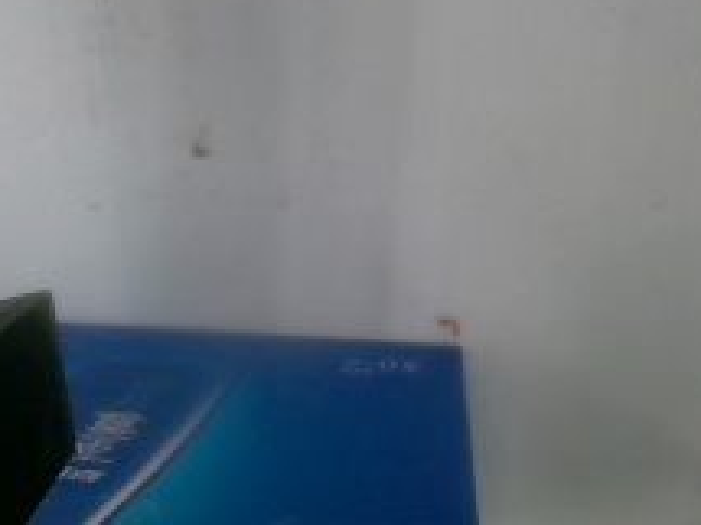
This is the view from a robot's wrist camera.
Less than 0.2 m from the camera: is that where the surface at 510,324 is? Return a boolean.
False
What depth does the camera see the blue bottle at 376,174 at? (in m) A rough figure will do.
Not in view.
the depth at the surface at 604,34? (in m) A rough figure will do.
0.28 m.
